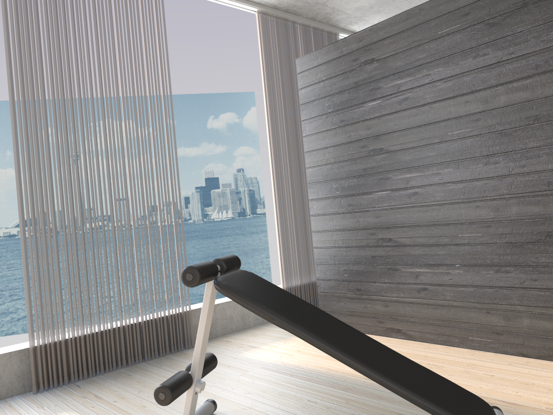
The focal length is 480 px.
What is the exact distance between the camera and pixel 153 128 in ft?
11.3

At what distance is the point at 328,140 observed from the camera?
11.9ft

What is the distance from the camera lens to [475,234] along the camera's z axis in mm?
2819

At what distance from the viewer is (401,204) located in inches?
125

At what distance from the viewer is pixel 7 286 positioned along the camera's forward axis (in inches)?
1175

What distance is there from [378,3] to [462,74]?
6.30ft

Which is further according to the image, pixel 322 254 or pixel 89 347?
pixel 322 254

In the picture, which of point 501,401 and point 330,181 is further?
point 330,181

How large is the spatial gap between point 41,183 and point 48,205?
141mm

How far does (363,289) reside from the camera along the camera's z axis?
3.45 m

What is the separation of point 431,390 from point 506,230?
1.34 metres

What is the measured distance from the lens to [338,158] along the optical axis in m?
3.55

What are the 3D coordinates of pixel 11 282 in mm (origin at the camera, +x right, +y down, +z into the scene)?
(-16544, 4672, 29912)

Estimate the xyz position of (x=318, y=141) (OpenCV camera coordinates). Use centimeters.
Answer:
(32, -51, 369)

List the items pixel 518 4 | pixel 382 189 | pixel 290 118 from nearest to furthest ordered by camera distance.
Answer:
pixel 518 4 < pixel 382 189 < pixel 290 118

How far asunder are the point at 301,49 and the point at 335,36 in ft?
1.83

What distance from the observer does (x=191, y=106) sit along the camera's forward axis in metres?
32.7

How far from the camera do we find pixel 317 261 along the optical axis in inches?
149

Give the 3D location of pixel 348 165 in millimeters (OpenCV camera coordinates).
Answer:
(522, -305, 3493)

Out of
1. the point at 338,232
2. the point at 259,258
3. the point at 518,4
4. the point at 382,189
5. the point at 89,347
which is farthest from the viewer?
the point at 259,258

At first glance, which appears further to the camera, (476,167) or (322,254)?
(322,254)

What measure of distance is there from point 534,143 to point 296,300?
5.18ft

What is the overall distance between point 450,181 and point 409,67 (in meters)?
0.78
